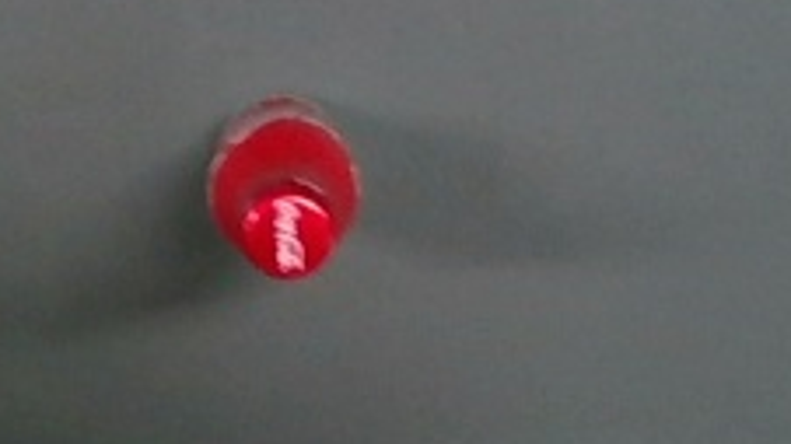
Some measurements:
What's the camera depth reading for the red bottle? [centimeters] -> 40.7 cm
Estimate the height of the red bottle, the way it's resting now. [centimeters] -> 19.0 cm
